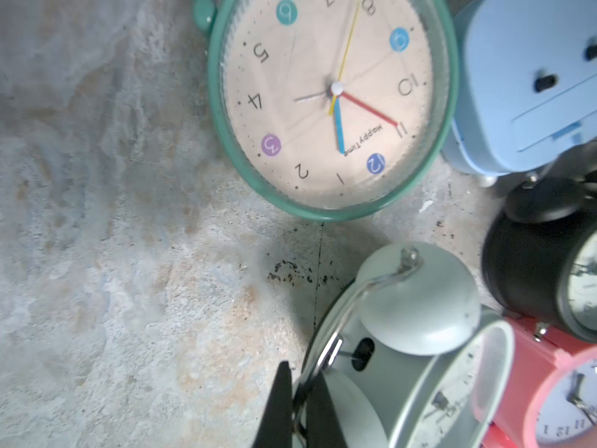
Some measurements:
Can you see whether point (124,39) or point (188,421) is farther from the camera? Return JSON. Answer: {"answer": "point (188,421)"}
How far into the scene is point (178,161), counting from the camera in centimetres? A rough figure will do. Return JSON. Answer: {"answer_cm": 16}
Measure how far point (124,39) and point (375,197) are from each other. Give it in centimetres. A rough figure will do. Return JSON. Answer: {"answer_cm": 16}
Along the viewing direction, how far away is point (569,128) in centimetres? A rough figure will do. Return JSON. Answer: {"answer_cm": 14}
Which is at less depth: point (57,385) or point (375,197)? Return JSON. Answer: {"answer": "point (375,197)"}
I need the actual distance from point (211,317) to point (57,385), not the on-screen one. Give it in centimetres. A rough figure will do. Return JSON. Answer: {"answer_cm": 12}
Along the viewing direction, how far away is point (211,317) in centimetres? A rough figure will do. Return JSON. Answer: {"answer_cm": 17}
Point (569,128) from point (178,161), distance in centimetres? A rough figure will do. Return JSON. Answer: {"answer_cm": 22}
